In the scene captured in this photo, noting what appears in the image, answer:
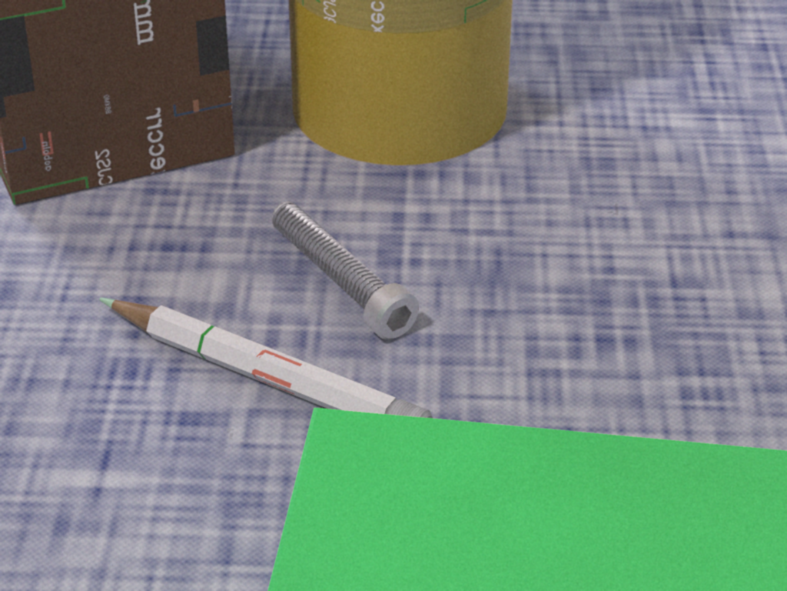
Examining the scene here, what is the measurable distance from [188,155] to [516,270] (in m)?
0.096

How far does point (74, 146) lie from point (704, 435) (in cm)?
17.6

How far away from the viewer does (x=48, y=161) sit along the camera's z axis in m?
0.437

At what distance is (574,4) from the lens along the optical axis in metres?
0.527

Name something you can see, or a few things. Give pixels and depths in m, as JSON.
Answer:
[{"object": "bolt", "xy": [349, 273], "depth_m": 0.404}]

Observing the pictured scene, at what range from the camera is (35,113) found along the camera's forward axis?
428 mm

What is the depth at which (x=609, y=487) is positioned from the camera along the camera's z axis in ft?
0.905

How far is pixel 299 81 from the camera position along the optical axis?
0.461 m

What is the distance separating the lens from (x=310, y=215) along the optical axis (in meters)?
0.438

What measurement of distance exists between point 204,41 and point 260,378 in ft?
0.325

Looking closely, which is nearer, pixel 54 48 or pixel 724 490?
pixel 724 490

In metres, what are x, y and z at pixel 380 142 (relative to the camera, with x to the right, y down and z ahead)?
(-0.003, -0.040, 0.453)

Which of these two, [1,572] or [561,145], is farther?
[561,145]

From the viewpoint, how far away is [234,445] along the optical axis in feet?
1.216

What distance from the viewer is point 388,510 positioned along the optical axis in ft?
0.891

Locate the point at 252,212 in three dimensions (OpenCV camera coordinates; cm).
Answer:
(-3.6, -2.1, 44.0)

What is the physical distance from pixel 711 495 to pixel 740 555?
0.52 inches

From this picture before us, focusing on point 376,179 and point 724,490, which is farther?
point 376,179
